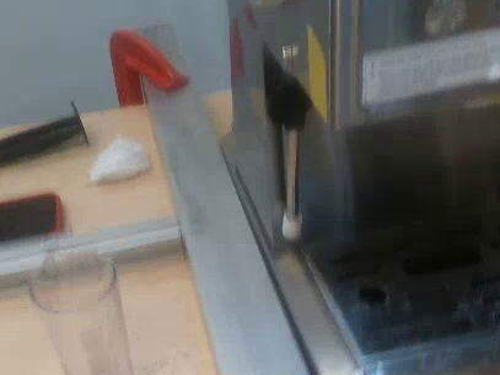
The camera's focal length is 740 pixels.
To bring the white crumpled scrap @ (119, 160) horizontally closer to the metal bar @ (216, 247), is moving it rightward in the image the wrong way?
No
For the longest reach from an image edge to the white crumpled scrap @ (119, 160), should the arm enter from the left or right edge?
Right
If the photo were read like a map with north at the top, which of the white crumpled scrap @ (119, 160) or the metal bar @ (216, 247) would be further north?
The white crumpled scrap
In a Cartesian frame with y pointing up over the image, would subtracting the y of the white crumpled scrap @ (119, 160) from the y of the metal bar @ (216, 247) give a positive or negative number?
Negative
